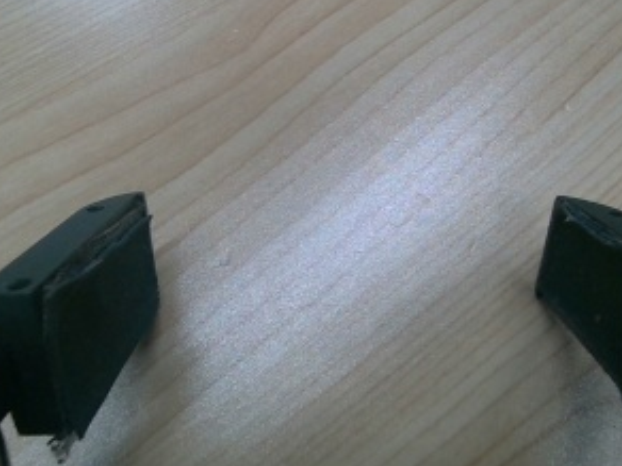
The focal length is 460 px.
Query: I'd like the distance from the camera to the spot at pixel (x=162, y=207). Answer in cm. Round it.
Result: 11 cm
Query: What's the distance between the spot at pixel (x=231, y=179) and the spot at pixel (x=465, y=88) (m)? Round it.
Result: 0.07 m
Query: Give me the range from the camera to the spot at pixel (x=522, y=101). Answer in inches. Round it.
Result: 5 in
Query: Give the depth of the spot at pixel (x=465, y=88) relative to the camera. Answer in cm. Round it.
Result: 13 cm
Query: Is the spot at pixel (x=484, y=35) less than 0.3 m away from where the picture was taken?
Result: Yes
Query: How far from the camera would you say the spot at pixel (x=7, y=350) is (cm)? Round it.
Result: 6 cm
